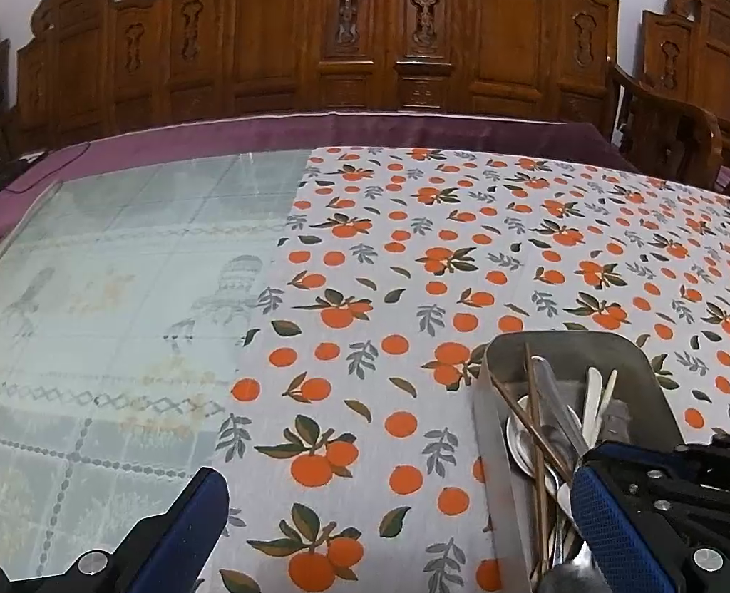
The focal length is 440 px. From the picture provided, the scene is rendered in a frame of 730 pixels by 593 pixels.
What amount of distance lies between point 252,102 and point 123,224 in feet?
2.789

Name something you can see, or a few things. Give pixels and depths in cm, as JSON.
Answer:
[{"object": "steel tray", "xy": [629, 364], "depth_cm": 27.3}, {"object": "table", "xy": [81, 291], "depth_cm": 42.8}, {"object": "carved wooden bench", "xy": [331, 27], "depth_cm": 112.0}]

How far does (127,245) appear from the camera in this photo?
0.490 metres

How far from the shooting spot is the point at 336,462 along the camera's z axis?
26.8cm

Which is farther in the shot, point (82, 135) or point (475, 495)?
point (82, 135)

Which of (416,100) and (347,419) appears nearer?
(347,419)

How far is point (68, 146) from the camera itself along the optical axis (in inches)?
50.38

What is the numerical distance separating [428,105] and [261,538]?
1.226m

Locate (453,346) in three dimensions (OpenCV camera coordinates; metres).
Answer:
(0.070, 0.040, 0.344)

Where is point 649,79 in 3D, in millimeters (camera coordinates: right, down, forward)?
(893, -745, 1082)

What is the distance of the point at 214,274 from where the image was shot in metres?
0.434

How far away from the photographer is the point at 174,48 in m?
1.151

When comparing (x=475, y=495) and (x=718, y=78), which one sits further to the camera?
(x=718, y=78)

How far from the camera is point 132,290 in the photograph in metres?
0.423

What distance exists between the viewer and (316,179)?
1.914 feet

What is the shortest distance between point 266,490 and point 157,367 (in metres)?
0.158

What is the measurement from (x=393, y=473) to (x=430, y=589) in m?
0.079

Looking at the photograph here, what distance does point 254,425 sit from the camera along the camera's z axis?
0.955ft
